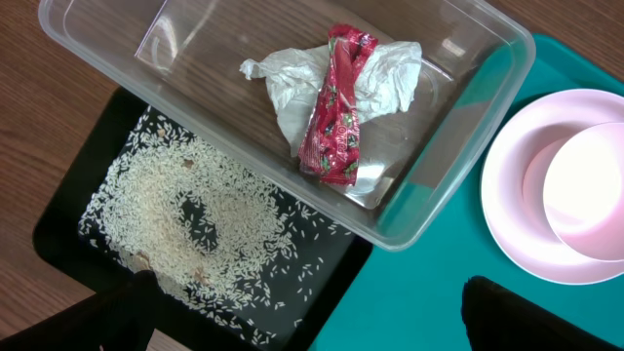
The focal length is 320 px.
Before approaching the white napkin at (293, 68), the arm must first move 1.6cm to the left and 3.8cm up.
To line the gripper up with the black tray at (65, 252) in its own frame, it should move 24.2cm to the left and 12.9cm down.
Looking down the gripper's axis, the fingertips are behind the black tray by 17.1cm.
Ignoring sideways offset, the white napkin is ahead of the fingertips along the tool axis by 20.2cm.
